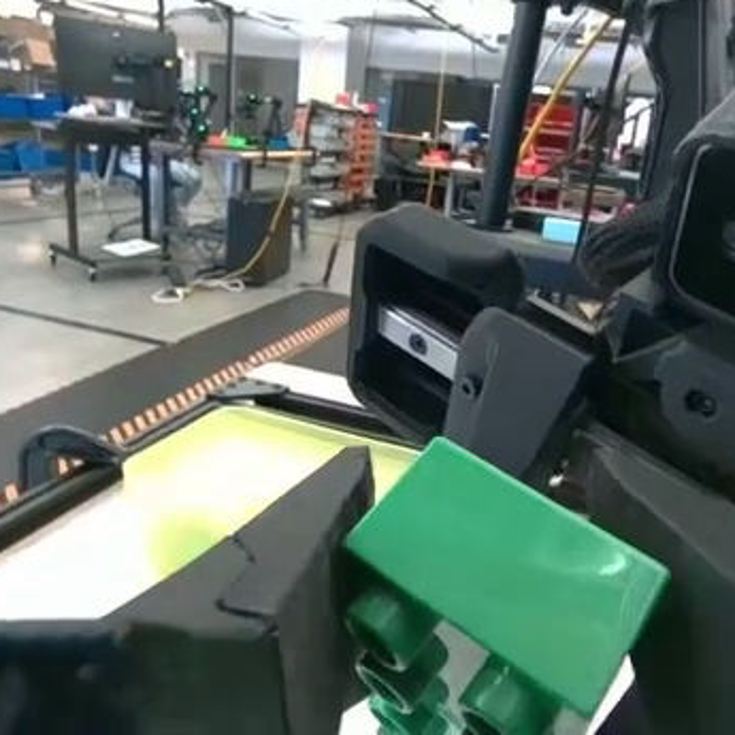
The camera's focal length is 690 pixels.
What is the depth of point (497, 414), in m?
0.149
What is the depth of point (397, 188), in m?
5.551
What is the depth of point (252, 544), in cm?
7.3
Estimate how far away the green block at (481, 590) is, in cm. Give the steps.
Physical span ≈ 3.0 cm
Edges: (362, 522), (616, 669)
Apparent span = √((616 - 362)² + (669 - 522)²) = 293 px
Distance from the camera = focal length · physical span / apparent span = 690 · 3.0 / 293 = 7.1 cm
